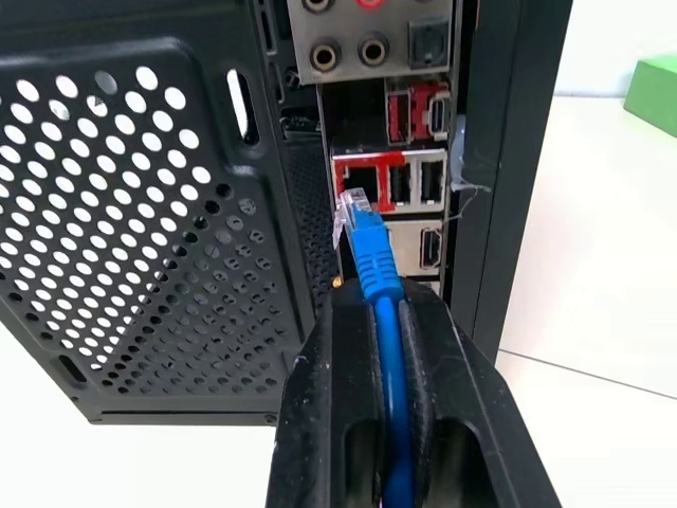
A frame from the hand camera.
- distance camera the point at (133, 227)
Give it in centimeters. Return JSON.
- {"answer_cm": 13.0}
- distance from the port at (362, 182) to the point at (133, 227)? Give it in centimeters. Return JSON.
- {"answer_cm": 7.3}
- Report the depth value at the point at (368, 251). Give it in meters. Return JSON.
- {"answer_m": 0.091}
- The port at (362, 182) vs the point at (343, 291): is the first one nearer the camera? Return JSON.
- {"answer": false}
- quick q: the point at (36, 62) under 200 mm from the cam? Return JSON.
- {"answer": true}
